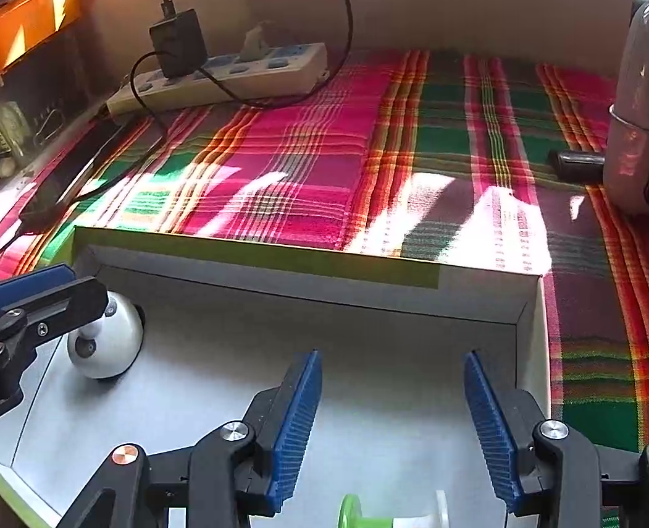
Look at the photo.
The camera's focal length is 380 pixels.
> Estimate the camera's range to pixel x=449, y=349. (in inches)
5.6 inches
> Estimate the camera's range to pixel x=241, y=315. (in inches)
6.8 inches
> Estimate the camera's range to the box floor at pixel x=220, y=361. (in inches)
6.3 inches
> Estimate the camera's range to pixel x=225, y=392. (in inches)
5.9 inches
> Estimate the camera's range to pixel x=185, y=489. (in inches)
2.7 inches
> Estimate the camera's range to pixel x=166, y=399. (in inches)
6.0 inches
